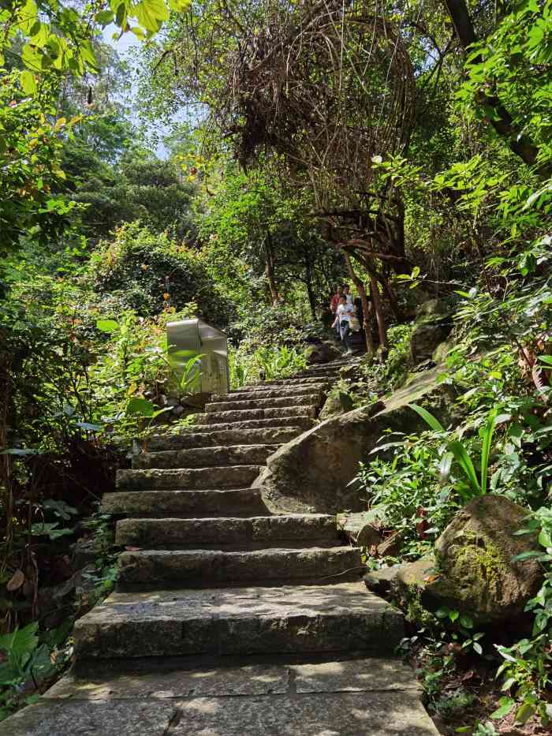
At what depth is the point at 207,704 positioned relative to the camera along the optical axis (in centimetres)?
189

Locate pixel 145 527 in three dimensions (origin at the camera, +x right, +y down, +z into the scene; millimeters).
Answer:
(-807, 984, 3281)

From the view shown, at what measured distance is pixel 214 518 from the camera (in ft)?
11.0

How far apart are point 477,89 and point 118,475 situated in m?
3.42

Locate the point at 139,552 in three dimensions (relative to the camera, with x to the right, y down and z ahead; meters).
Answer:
(-0.78, 1.06, 3.04)

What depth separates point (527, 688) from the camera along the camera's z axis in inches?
64.0

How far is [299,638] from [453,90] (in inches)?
228

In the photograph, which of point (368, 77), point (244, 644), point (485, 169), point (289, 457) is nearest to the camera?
point (244, 644)

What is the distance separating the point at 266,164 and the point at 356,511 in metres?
4.13

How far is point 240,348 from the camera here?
11.6 metres

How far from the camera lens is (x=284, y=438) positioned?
4.67 metres

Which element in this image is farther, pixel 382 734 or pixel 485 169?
pixel 485 169

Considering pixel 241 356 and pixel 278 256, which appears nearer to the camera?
pixel 241 356

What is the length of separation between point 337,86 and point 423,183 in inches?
67.5

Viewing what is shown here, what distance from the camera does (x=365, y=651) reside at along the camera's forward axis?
232 cm

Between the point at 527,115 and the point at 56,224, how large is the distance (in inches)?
125

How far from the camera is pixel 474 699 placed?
1869 millimetres

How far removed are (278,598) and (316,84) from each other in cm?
468

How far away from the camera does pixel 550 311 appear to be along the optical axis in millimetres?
2648

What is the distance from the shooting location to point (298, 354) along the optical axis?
413 inches

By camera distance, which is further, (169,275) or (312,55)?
(169,275)

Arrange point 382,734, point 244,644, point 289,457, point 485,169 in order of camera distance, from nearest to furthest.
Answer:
1. point 382,734
2. point 244,644
3. point 485,169
4. point 289,457

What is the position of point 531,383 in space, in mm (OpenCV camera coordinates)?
(1325, 82, 2758)
